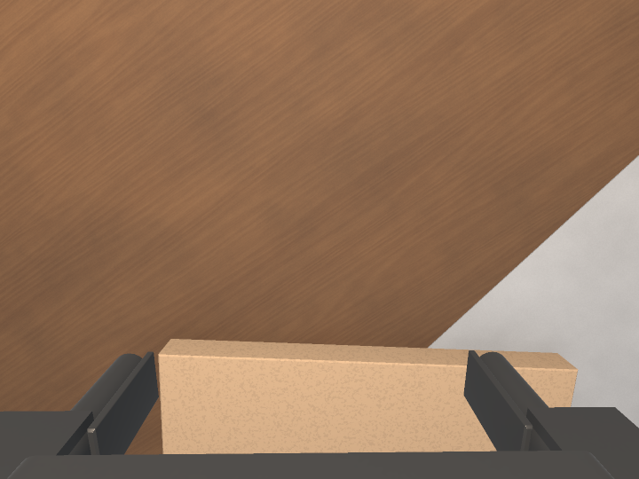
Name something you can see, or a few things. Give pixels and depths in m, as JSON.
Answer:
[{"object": "box", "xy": [331, 397], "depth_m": 0.217}]

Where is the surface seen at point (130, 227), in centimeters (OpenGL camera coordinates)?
(-10.8, 0.7, -21.8)

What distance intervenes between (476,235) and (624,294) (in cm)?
9.8

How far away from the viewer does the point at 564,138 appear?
0.686ft

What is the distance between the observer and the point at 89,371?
0.24 metres

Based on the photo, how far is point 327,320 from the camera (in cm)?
23.0

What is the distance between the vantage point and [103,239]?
0.22m

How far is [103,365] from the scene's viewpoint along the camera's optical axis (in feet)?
0.77

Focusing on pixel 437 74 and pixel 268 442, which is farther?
pixel 268 442

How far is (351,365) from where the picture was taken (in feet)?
0.70

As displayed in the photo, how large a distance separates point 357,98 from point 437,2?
62 millimetres

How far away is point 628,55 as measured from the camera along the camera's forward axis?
20.1cm

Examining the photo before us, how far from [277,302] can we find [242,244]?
0.133 ft

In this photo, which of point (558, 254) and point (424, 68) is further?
point (558, 254)

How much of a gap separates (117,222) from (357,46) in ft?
0.54

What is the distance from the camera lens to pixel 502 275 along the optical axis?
22.5 centimetres

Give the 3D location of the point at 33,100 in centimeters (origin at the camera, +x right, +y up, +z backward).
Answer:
(-15.3, 7.4, -20.4)
